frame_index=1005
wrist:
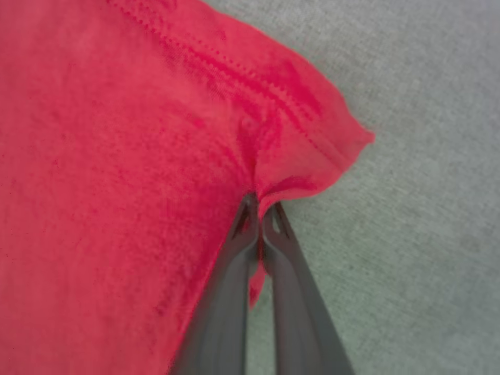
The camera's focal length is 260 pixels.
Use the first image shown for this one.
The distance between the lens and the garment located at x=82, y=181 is 10.4 cm.
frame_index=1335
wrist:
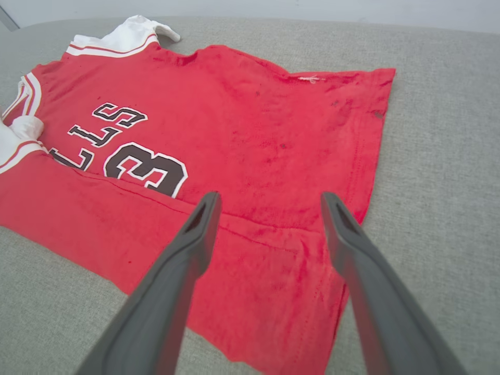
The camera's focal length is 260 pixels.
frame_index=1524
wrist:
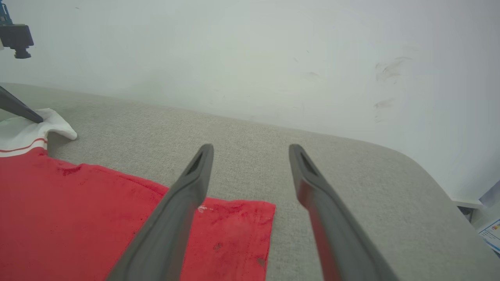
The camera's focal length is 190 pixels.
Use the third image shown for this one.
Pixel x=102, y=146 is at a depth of 26.2 cm.
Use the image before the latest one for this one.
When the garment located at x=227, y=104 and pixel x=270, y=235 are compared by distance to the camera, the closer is pixel x=270, y=235.
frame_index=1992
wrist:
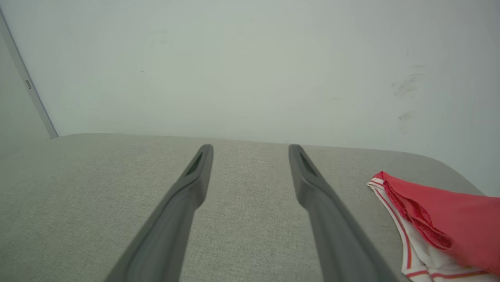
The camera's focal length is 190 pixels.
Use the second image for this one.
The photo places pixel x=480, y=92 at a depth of 21.1 cm.
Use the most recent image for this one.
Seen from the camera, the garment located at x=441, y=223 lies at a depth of 19.3 cm.
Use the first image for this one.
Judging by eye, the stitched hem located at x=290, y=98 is 10.0 cm from the camera.
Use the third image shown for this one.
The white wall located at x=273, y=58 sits 49.4 cm from the camera.
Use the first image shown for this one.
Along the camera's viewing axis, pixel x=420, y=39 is 10.5 cm out.
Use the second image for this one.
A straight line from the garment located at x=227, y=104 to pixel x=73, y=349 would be 23.1 cm long.
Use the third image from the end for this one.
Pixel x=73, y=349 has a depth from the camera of 18.1 cm.
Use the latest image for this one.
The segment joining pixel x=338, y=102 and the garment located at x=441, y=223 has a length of 44.9 cm.
